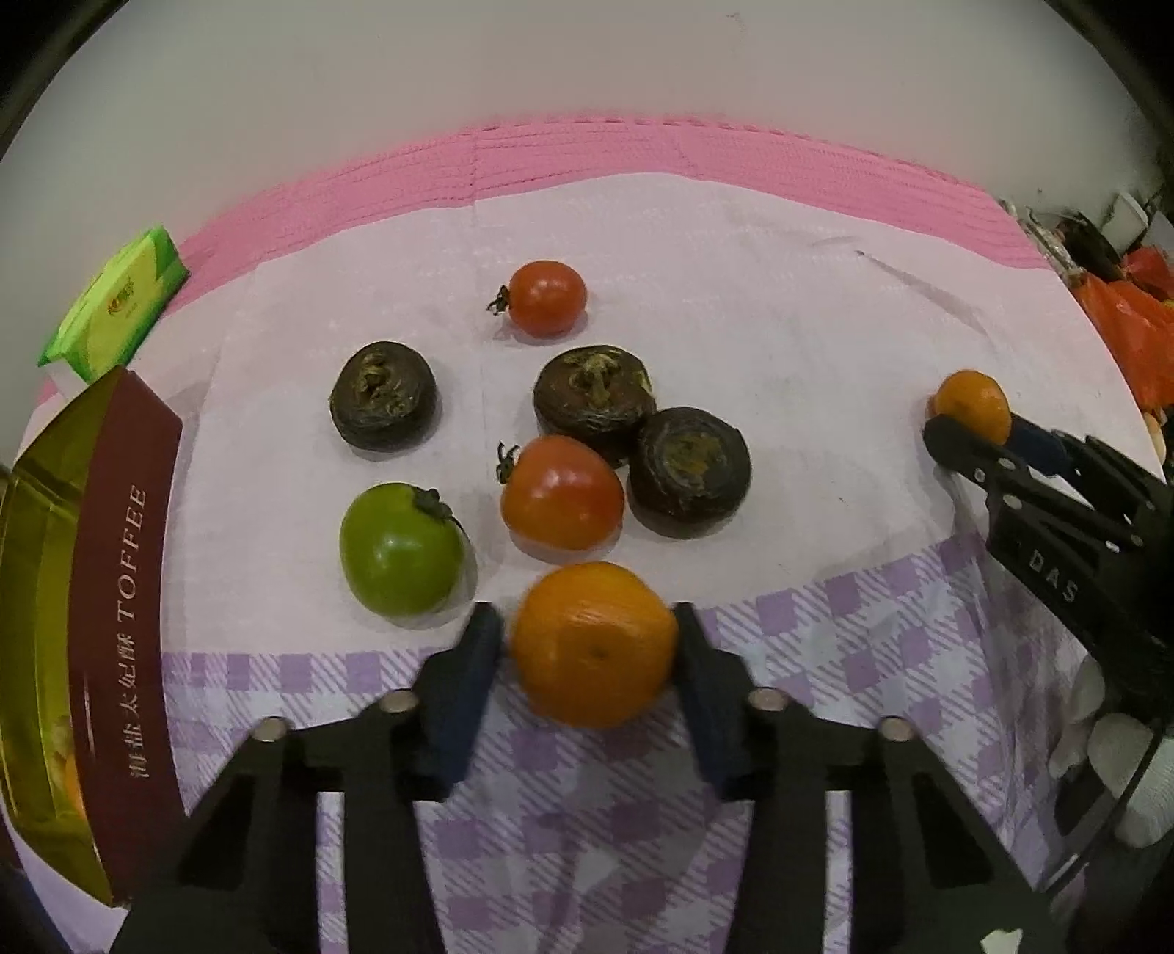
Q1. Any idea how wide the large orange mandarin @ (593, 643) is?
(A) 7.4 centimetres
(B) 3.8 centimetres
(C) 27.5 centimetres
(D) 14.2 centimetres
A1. B

